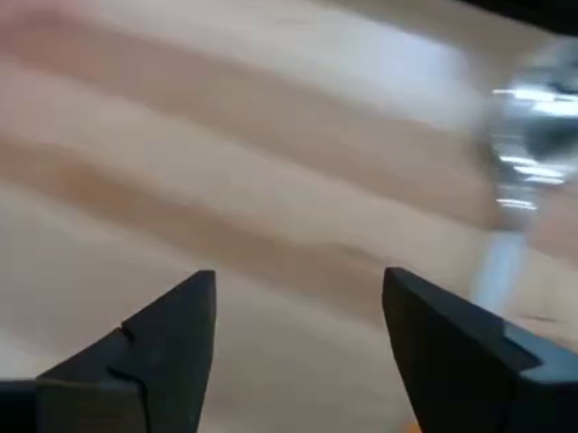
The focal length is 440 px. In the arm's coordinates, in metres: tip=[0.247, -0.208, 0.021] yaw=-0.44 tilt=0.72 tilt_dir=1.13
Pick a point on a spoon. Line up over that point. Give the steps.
Spoon: pixel (561, 97)
Where the gripper would land: (292, 308)
Gap right in the picture ≈ 0.107 m
Gap up in the picture ≈ 0.082 m
Picture right, in the arm's axes = (cos(yaw), sin(yaw)) = (cos(-0.44), sin(-0.44)) = (0.905, -0.426)
Picture up, in the arm's axes = (-sin(yaw), cos(yaw)) = (0.426, 0.905)
Move = gap right * picture right + gap up * picture up = 0.107 * (0.905, -0.426) + 0.082 * (0.426, 0.905) = (0.132, 0.029) m
Goal = tip + move = (0.247, -0.208) + (0.132, 0.029) = (0.379, -0.179) m
Distance to move = sqrt(0.132^2 + 0.029^2) = 0.135 m
Lined up already (within 0.02 m)? 0.135 >= 0.02, so no
